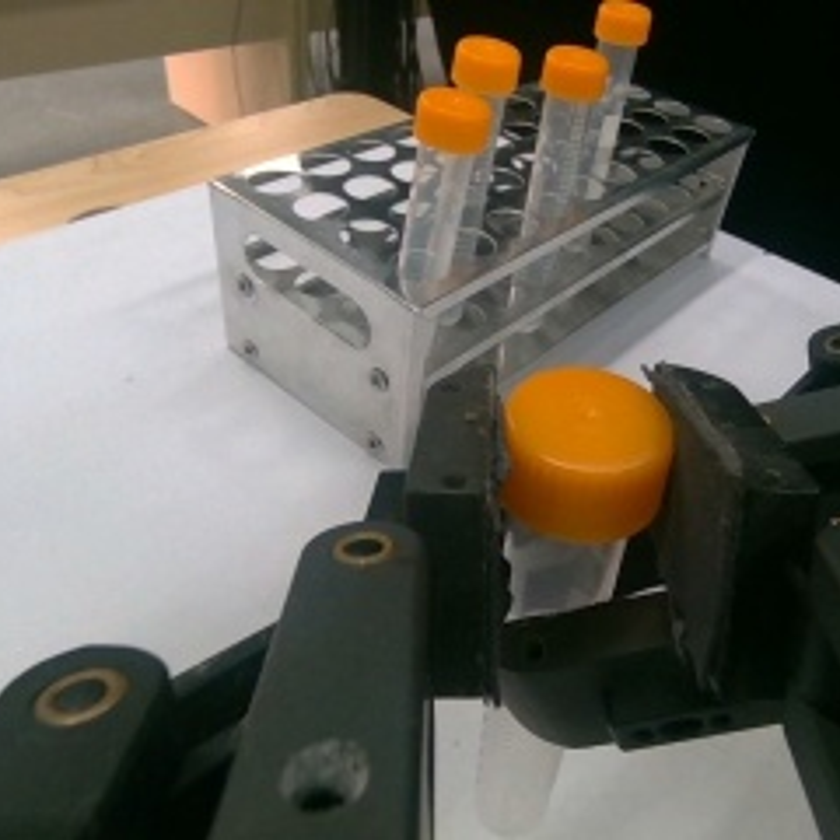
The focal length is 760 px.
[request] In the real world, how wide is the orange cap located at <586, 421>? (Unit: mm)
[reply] 20
